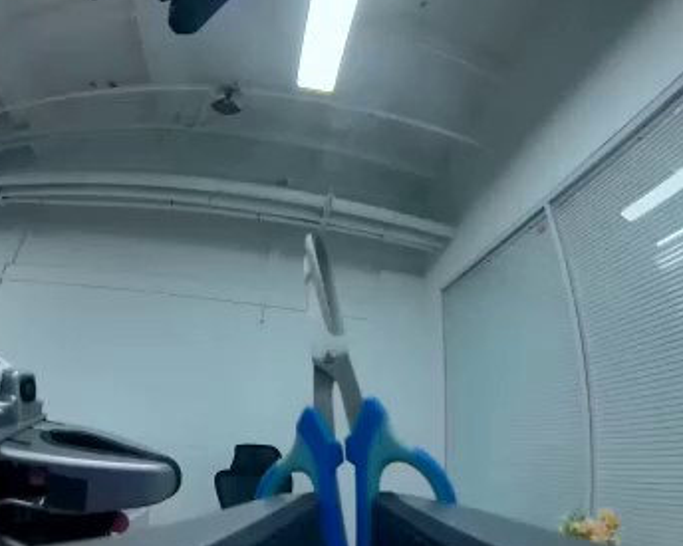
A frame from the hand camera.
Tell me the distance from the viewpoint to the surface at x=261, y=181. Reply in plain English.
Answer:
The surface at x=261, y=181 has a depth from the camera of 2.55 m.
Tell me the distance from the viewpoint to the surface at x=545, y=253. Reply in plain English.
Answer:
The surface at x=545, y=253 has a depth from the camera of 1.35 m.
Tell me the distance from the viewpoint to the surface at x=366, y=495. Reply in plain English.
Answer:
The surface at x=366, y=495 has a depth from the camera of 0.09 m.
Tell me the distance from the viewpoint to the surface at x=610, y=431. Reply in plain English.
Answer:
The surface at x=610, y=431 has a depth from the camera of 0.76 m.
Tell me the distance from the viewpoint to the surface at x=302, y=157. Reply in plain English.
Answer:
The surface at x=302, y=157 has a depth from the camera of 2.72 m.
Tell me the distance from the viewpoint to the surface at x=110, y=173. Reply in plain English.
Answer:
The surface at x=110, y=173 has a depth from the camera of 1.93 m.
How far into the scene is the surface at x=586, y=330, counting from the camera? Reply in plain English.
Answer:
The surface at x=586, y=330 is at a depth of 1.01 m.
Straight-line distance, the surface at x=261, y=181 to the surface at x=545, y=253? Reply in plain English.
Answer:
The real-world distance between the surface at x=261, y=181 and the surface at x=545, y=253 is approximately 2.16 m.
